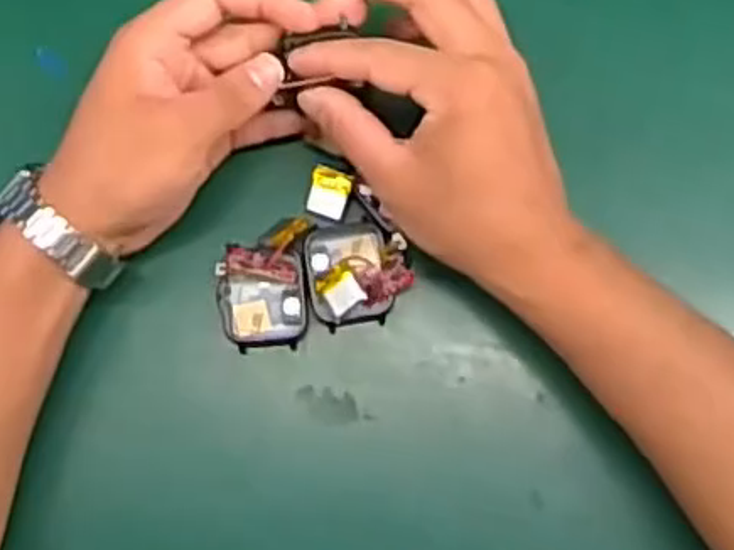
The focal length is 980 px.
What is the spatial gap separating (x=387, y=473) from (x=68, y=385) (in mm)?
145

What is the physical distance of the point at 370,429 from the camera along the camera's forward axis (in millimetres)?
437

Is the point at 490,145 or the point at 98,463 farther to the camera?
the point at 98,463

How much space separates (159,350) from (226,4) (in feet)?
0.497

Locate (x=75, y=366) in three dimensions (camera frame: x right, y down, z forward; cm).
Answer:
(-12.8, 4.0, 42.9)

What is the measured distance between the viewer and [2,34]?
17.95 inches

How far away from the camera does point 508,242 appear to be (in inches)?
15.09

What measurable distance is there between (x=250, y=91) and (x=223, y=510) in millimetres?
180

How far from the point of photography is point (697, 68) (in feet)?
1.486

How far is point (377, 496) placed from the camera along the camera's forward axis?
1.428 ft

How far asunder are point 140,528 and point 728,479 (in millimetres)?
243

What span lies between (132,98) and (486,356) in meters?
0.189

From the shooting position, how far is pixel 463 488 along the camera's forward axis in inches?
17.11

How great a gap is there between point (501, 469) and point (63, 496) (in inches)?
7.50

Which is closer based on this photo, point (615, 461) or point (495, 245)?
point (495, 245)

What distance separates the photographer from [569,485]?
429 millimetres

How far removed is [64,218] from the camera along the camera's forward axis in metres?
0.390

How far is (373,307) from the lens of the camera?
1.442 feet

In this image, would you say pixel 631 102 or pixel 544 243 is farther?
pixel 631 102

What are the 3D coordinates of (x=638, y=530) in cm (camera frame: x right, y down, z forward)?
(11.5, 10.9, 41.9)

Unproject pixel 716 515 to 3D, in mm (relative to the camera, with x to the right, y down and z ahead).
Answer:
(137, 95, 388)
